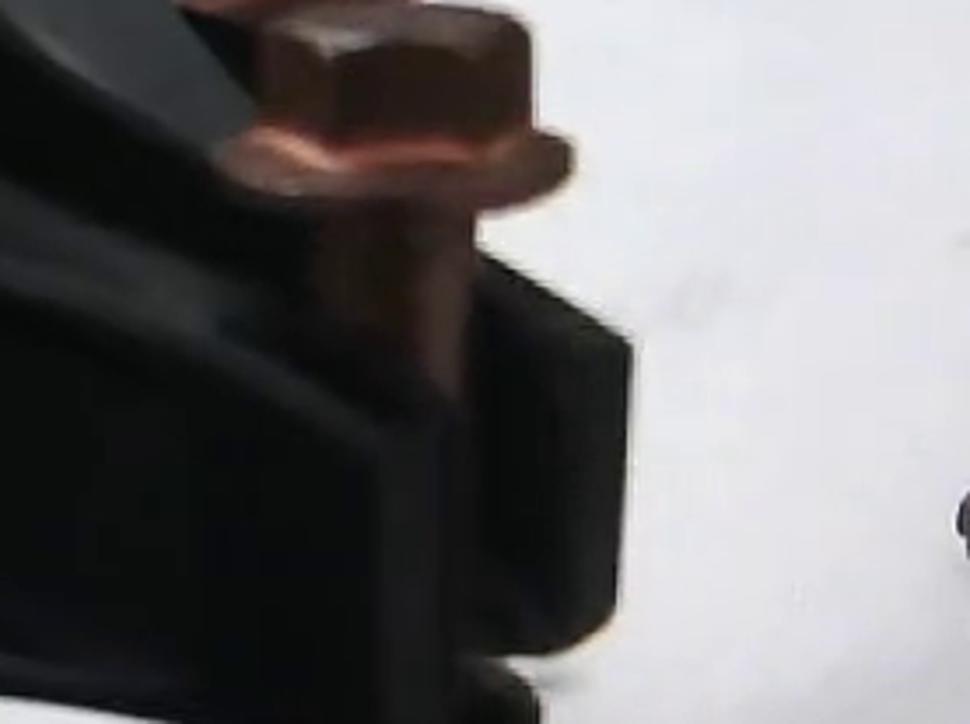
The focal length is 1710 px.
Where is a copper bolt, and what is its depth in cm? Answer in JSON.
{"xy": [397, 134], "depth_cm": 8.6}
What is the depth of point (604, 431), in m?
0.11
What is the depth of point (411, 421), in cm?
9.3
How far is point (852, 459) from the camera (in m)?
0.39
